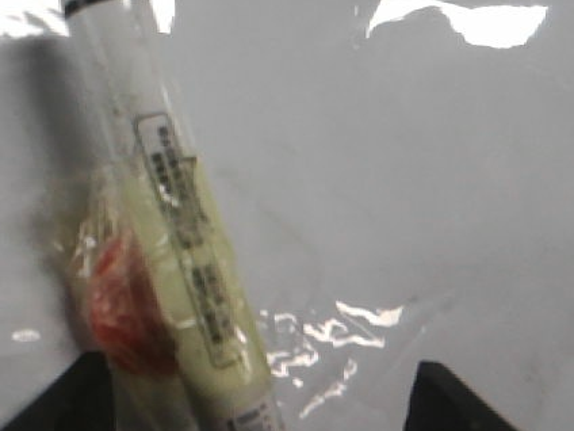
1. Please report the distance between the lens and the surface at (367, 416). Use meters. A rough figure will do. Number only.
0.17
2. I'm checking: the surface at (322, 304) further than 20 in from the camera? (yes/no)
no
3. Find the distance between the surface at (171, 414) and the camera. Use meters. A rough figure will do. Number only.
0.13
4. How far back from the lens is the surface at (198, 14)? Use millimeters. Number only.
153
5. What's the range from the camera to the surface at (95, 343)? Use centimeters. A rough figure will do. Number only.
13
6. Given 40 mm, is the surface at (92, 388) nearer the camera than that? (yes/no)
no
